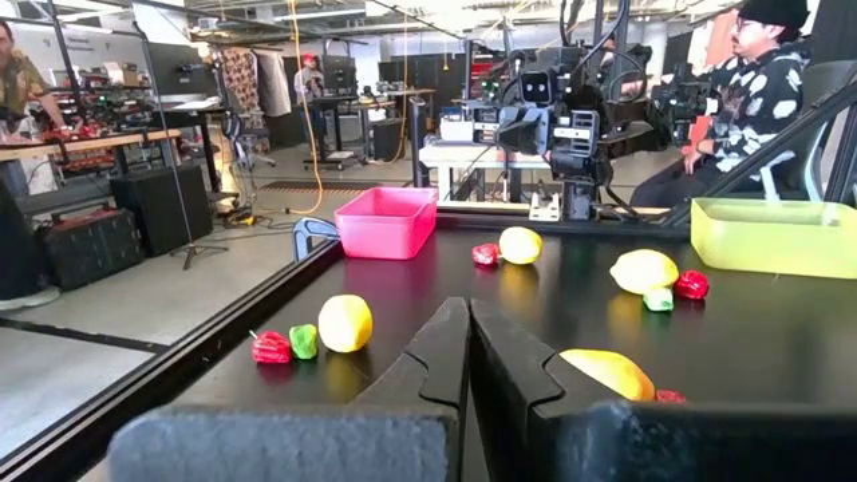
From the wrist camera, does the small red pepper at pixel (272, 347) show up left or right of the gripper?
left

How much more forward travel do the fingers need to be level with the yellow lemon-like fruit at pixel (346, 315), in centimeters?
26.4 centimeters

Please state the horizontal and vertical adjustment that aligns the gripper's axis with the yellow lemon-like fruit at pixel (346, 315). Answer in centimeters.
left: 9.1 centimeters; down: 14.6 centimeters

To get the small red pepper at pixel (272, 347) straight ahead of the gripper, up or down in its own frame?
down

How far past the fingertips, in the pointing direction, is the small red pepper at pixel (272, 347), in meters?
0.248 meters

